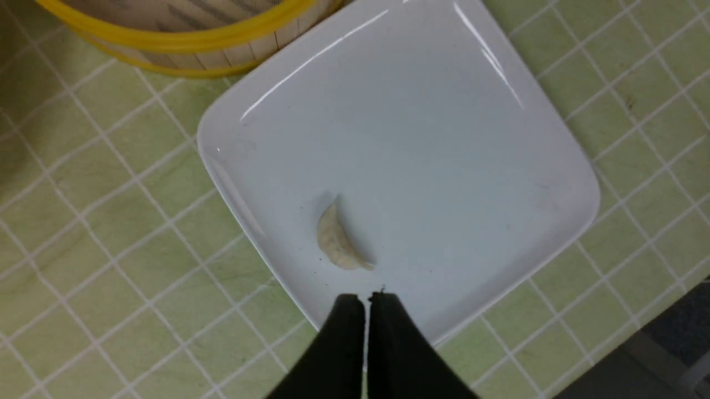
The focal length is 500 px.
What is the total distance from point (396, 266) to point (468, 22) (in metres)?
0.188

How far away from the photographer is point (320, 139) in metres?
0.370

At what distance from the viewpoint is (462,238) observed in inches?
14.94

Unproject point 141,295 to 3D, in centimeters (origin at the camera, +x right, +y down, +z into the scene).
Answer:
(-15.6, 6.5, 36.3)

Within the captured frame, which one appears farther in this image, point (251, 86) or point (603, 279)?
point (603, 279)

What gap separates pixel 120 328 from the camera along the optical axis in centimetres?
36.3

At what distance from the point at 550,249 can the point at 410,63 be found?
0.174 meters

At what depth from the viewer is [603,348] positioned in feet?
1.288

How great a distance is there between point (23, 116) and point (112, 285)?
0.137 metres

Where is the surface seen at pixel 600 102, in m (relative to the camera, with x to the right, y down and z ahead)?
(0.190, -0.081, 0.395)

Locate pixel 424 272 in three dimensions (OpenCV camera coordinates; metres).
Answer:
(0.051, 0.051, 0.377)

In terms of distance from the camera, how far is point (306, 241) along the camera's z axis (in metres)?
0.369

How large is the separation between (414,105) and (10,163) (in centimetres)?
29.4

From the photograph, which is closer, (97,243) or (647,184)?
(97,243)

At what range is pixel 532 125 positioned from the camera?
381 millimetres

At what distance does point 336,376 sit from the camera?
0.079 metres

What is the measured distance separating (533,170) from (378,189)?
0.395 feet

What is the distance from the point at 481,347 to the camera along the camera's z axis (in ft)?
1.263

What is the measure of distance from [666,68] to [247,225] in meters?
0.349

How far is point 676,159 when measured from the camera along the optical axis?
39.9 cm
